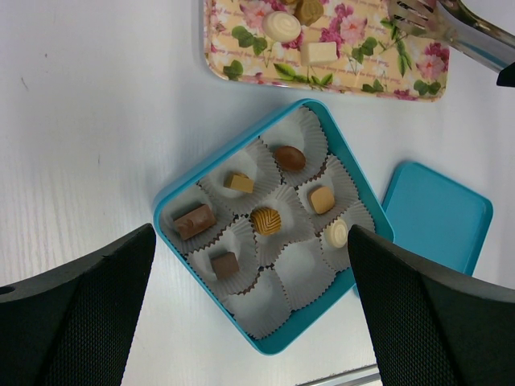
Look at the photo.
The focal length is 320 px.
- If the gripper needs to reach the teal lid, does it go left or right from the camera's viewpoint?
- Right.
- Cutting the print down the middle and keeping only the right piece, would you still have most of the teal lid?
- Yes.
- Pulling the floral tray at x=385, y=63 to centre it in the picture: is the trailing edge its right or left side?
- Right.
